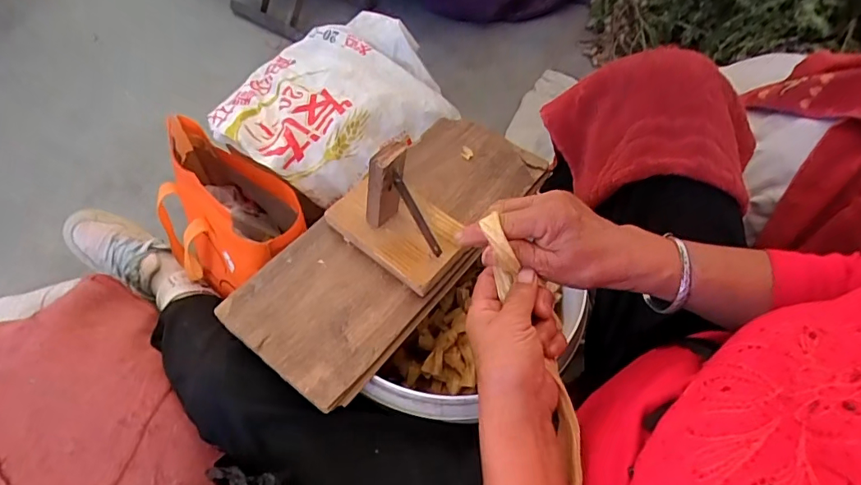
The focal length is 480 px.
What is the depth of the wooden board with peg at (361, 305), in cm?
49.0
